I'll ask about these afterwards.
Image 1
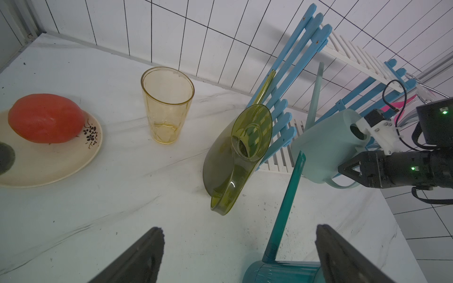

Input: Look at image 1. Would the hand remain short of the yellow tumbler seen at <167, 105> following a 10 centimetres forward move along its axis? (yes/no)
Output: Yes.
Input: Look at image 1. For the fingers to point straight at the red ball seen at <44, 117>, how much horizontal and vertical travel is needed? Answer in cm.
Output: Left: 27.8 centimetres, up: 1.1 centimetres.
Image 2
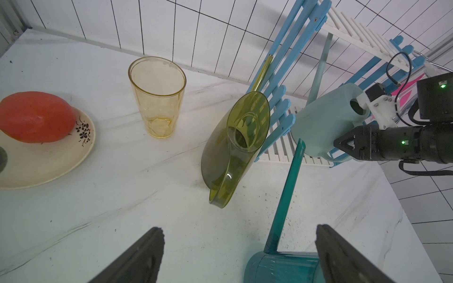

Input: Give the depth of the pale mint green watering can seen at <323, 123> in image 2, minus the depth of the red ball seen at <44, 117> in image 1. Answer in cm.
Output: 15.7 centimetres.
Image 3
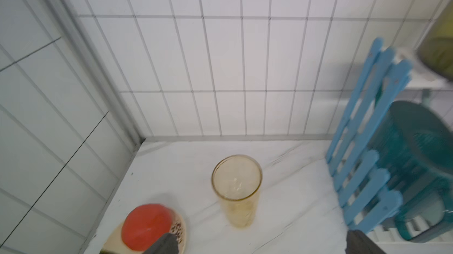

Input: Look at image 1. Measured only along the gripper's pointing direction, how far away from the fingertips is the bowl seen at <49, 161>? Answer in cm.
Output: 15.7 centimetres.
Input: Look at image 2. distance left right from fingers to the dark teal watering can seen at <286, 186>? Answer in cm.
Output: Right: 8.8 centimetres.
